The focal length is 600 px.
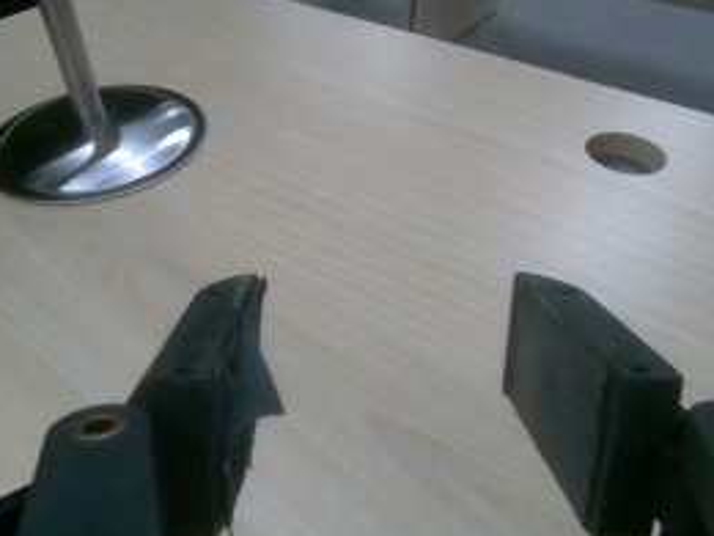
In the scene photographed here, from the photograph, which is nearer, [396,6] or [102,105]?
[102,105]

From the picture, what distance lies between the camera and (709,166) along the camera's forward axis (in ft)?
1.266

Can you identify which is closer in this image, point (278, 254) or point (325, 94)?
point (278, 254)

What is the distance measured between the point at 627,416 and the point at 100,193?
1.124ft

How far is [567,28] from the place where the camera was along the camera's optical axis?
217.7 cm

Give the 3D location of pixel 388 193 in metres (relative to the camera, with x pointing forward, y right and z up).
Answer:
(0.361, 0.019, 0.044)

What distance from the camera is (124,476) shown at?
0.185 ft

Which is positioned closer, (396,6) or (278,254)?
(278,254)

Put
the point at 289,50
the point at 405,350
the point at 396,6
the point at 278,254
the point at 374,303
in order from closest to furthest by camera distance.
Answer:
the point at 405,350 < the point at 374,303 < the point at 278,254 < the point at 289,50 < the point at 396,6

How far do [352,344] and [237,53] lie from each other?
1.057ft

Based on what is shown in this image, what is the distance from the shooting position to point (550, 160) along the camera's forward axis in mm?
388

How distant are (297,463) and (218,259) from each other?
127 millimetres

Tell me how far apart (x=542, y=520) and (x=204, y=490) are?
0.184 metres

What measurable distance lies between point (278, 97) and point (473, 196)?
6.88 inches

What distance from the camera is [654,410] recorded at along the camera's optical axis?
0.070 m

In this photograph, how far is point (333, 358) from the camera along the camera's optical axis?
271 millimetres

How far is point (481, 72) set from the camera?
475mm

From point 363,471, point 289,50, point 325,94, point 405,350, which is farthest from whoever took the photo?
point 289,50

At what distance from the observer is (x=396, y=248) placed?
325mm

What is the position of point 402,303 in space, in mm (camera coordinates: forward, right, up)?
(296, 22, -18)

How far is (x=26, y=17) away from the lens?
552 mm

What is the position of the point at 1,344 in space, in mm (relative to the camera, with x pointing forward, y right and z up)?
(273, -168, -36)

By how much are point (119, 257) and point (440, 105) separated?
0.819ft
